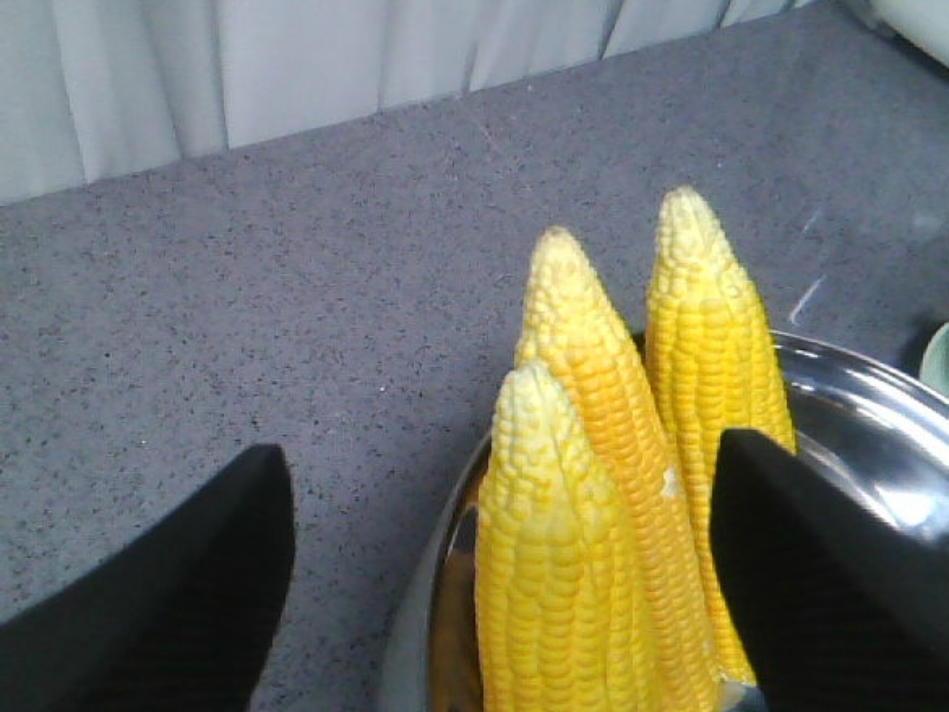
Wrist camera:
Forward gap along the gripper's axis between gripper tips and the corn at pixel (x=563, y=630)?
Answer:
2.1 inches.
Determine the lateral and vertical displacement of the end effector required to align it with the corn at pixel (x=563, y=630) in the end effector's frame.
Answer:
Right 0.7 inches, then down 3.1 inches.
